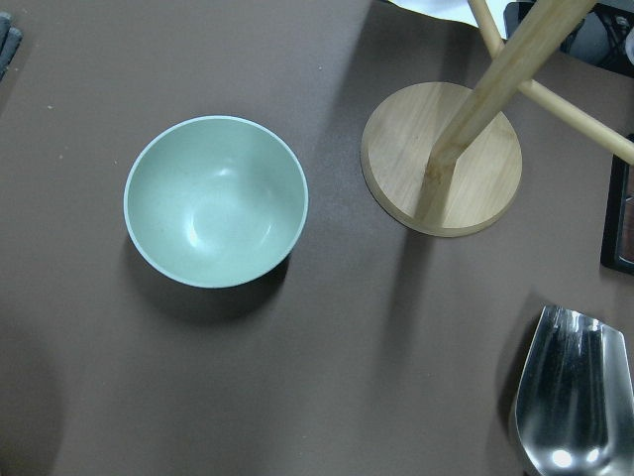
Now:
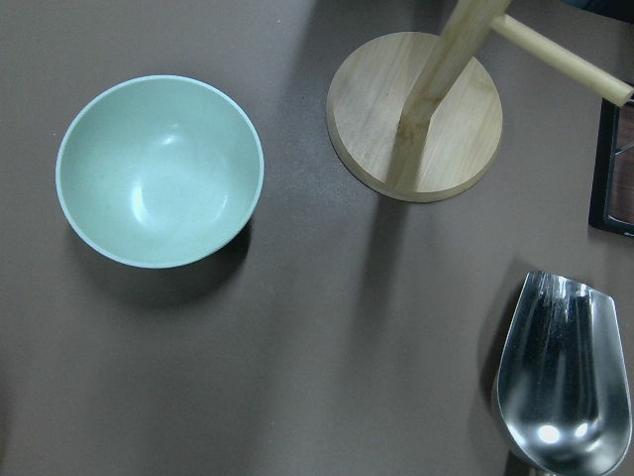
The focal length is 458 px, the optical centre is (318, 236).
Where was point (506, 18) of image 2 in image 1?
[532, 82]
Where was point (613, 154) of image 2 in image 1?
[624, 200]
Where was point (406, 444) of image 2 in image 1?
[427, 463]
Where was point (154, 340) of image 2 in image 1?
[197, 354]
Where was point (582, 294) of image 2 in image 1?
[595, 328]
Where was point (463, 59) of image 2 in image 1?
[491, 113]
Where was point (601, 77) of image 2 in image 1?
[616, 139]
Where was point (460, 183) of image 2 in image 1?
[482, 221]
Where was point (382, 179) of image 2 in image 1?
[411, 215]
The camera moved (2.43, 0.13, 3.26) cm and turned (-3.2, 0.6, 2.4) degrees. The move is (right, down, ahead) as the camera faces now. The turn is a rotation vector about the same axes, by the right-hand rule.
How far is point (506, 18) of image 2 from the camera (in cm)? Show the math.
Match in image 1: (532, 82)
Lens distortion: small
Corrected for the turn = (532, 82) rotated by (3.2, -0.6, -2.4) degrees = (523, 45)
Parallax in y = 45 - 18 = 27 px
Pixels from centre = 45 - 236 = -191 px
Depth = (focal length * move down - pixels from centre * move ahead) / parallax = (458 * 0.13 - (-191) * 3.26) / 27 = (59.54 - (-622.66)) / 27 = 682.2 / 27 = 25.3 cm
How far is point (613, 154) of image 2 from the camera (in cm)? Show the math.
Match in image 1: (624, 200)
Lens distortion: small
Corrected for the turn = (624, 200) rotated by (3.2, -0.6, -2.4) degrees = (617, 162)
Parallax in y = 162 - 154 = 8 px, too small to triangulate
Estimated depth: about 38.5 cm
